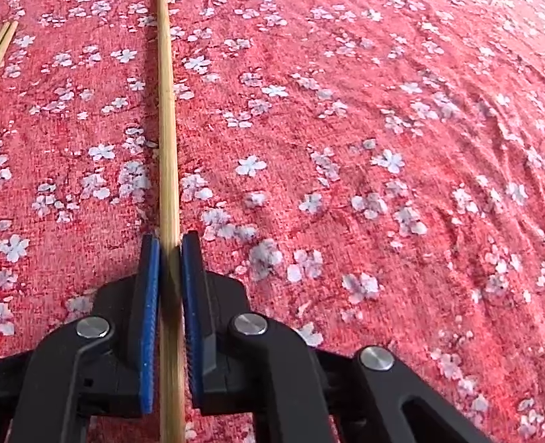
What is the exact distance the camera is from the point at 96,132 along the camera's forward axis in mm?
154

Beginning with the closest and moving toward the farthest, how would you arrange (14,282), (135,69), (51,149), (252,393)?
(252,393)
(14,282)
(51,149)
(135,69)

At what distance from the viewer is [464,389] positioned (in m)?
0.12

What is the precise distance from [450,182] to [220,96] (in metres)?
0.10

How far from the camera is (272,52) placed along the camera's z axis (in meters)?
0.19

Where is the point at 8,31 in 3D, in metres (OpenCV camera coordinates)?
(-0.150, -0.108, 0.181)

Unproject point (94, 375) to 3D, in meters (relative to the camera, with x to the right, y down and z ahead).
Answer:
(-0.029, 0.029, 0.064)

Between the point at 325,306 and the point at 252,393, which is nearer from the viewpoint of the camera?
the point at 252,393

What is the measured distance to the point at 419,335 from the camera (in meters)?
0.13

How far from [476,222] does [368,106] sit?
69mm

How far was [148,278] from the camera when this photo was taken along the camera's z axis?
0.298 ft

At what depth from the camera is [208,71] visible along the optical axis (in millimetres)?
178

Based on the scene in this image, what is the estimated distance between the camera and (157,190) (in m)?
0.14

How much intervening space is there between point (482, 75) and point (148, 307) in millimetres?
207

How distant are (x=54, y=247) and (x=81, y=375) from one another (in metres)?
0.08

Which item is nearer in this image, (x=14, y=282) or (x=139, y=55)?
(x=14, y=282)

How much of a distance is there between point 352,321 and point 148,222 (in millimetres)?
76

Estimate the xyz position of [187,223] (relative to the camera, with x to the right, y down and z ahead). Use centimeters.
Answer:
(-2.9, 0.1, 13.8)

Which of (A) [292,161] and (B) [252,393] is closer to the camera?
(B) [252,393]

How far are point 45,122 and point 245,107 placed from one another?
8.9cm

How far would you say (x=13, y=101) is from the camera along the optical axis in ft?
0.52

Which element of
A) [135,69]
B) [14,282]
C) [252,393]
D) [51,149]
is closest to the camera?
[252,393]

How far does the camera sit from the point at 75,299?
12.0 centimetres
